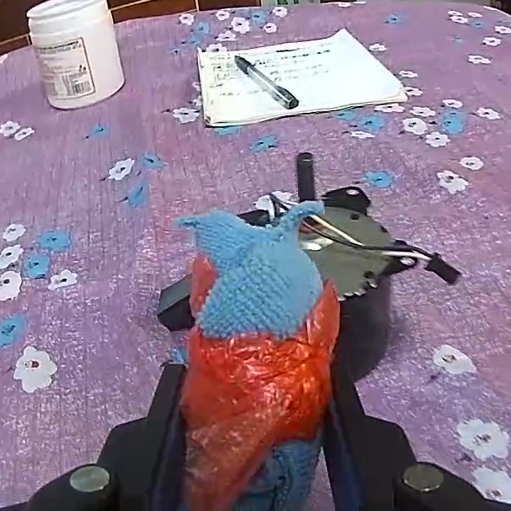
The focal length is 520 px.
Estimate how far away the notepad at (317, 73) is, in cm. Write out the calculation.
Real span: about 17.7 cm
Edges: (198, 90), (383, 64)
Span in pixels = sqrt((383 - 198)^2 + (90 - 64)^2) = 187 px
Depth = focal length * real span / span in pixels = 520 * 17.7 / 187 = 49.2 cm
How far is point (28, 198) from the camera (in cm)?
36.4
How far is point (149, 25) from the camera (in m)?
0.602
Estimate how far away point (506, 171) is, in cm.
31.9
